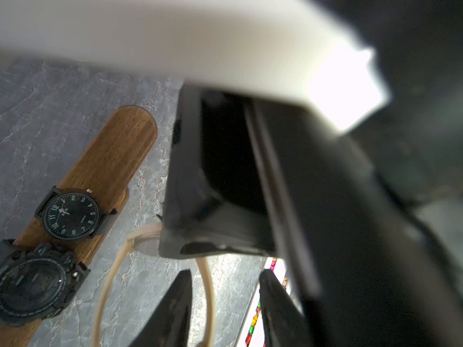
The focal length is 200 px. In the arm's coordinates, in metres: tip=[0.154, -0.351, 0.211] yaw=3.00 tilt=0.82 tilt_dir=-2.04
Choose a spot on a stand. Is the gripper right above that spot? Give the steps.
Stand: at (110, 156)
Going straight down, the gripper lands at: (177, 251)
Error right in the image: about -0.081 m
Error up in the image: about 0.092 m
Image right, in the arm's axes = (cos(yaw), sin(yaw)) = (cos(3.00), sin(3.00)) = (-0.990, 0.141)
Image up, in the arm's axes = (-sin(yaw), cos(yaw)) = (-0.141, -0.990)
Move = error right * image right + error up * image up = -0.081 * (-0.990, 0.141) + 0.092 * (-0.141, -0.990) = (0.067, -0.103) m
Target = tip + move = (0.154, -0.351) + (0.067, -0.103) = (0.221, -0.454) m
Distance to move = sqrt(0.067^2 + (-0.103)^2) = 0.123 m
Lined up (within 0.02 m)? 0.123 >= 0.02, so no
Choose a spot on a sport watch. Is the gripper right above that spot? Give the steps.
Sport watch: at (29, 282)
Going straight down, the gripper lands at: (177, 251)
Error right in the image: about -0.119 m
Error up in the image: about -0.010 m
Image right, in the arm's axes = (cos(yaw), sin(yaw)) = (cos(3.00), sin(3.00)) = (-0.990, 0.141)
Image up, in the arm's axes = (-sin(yaw), cos(yaw)) = (-0.141, -0.990)
Move = error right * image right + error up * image up = -0.119 * (-0.990, 0.141) + (-0.010) * (-0.141, -0.990) = (0.119, -0.007) m
Target = tip + move = (0.154, -0.351) + (0.119, -0.007) = (0.273, -0.358) m
Distance to move = sqrt(0.119^2 + (-0.007)^2) = 0.119 m
Lined up (within 0.02 m)? 0.119 >= 0.02, so no
